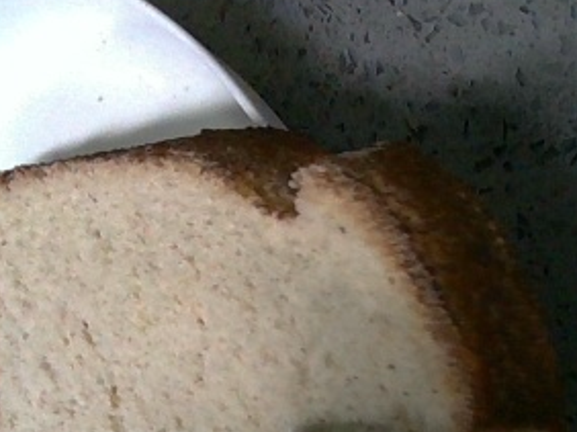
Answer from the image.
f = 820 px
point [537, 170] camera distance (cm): 11.5
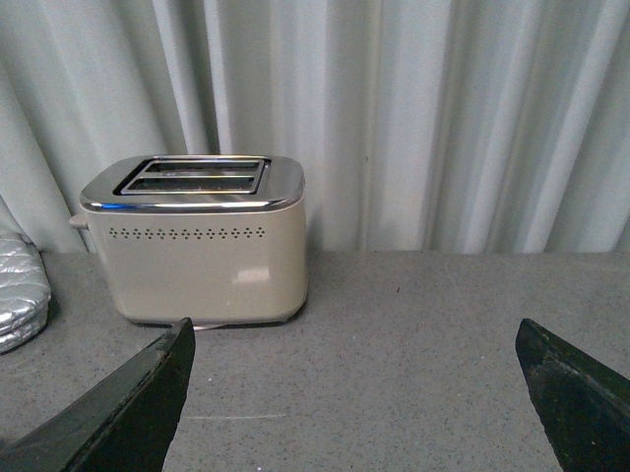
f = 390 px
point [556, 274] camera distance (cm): 60.3
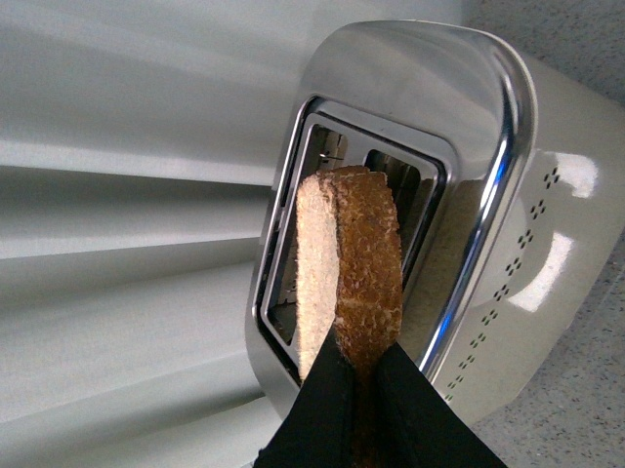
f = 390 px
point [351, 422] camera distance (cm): 6.6
